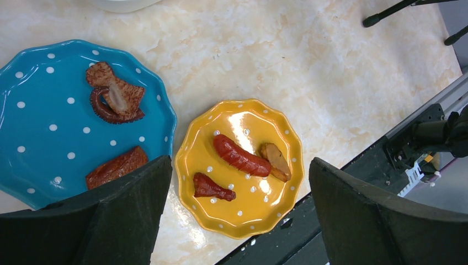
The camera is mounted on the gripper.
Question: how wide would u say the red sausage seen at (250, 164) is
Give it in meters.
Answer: Approx. 0.026 m

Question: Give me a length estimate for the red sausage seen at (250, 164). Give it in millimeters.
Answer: Approx. 90 mm

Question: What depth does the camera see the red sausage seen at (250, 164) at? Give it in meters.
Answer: Approx. 0.324 m

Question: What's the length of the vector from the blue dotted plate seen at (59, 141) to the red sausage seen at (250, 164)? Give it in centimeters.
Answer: Approx. 23.1 cm

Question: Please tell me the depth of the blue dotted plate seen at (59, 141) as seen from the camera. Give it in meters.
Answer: Approx. 0.270 m

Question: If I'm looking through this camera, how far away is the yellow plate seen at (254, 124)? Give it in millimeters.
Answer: Approx. 361 mm

